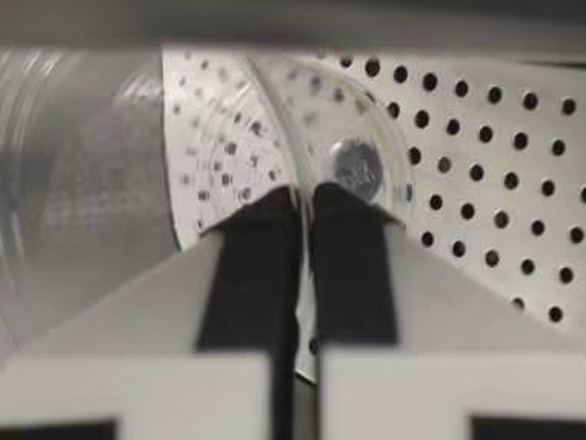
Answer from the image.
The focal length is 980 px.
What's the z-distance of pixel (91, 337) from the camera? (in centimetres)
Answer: 7.6
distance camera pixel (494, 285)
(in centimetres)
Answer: 21.2
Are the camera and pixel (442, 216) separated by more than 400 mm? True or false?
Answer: false
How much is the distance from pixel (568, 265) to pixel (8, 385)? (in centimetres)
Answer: 15.1
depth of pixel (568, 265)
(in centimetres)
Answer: 19.9
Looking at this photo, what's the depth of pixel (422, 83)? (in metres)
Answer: 0.225
